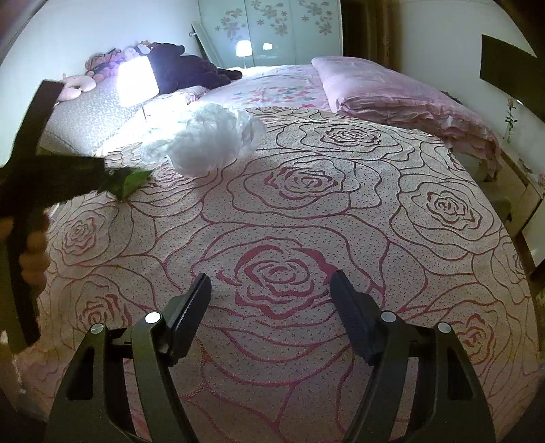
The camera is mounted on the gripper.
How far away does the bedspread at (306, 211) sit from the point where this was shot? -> About 16.0 cm
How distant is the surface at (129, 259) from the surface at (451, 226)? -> About 27.9 cm
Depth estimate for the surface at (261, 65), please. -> About 264.8 cm
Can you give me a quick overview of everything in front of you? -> I'm looking across a bed with a pinkish cover, and my two black gripper fingers are at the bottom of the view. On the left, a hand is next to a dark tool, with something white close to its tip. Pink bedding lies at the back, and there is a dark screen on the wall to the right.
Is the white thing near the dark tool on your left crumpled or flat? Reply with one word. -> Crumpled
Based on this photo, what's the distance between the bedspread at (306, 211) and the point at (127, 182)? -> About 19.1 cm
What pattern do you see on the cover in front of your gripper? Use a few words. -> Roses outlined in wavy lines
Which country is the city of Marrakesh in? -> Marrakesh is in Morocco.
